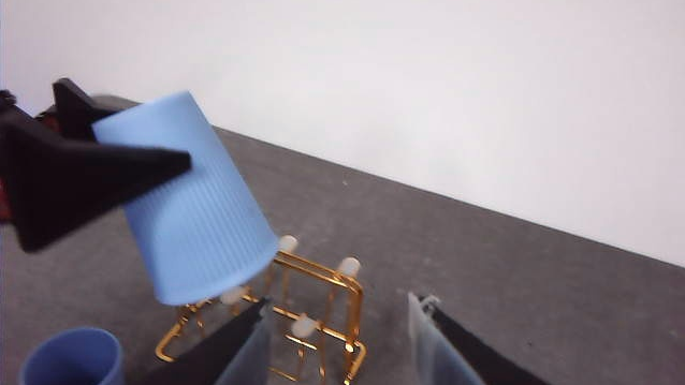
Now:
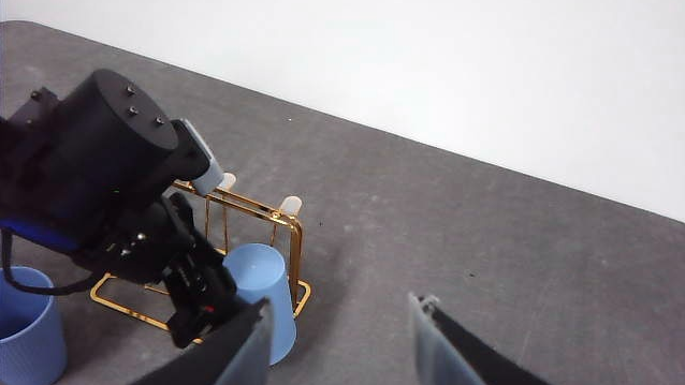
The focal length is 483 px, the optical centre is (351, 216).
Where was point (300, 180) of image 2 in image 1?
[352, 242]
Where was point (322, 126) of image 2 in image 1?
[375, 188]
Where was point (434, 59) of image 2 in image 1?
[485, 125]
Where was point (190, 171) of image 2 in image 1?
moved
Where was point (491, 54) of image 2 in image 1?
[543, 119]
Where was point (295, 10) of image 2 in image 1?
[351, 82]
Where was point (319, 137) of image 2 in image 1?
[372, 200]
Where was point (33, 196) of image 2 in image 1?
moved
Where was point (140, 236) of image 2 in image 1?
moved
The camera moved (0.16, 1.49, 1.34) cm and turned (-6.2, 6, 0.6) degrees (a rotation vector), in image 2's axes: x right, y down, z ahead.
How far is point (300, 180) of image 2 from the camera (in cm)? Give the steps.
In image 1: (352, 242)
Lens distortion: small
Without the rotation = (352, 242) rotated by (6.2, -6, -0.6) degrees = (301, 190)
Disparity in y = 190 − 180 = 10 px
Pixels from centre = 190 − 216 = -26 px
Depth = (focal length × move down − pixels from centre × move ahead) ÷ disparity = (483 × 1.49 − (-26) × 1.34) ÷ 10 = (719.67 − (-34.84)) ÷ 10 = 754.51 ÷ 10 = 75.5 cm
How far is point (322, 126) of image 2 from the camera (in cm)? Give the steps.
In image 1: (375, 188)
Lens distortion: small
Without the rotation = (375, 188) rotated by (6.2, -6, -0.6) degrees = (324, 135)
Disparity in y = 135 − 126 = 9 px, too small to triangulate
Depth by eye ≈ 86.9 cm
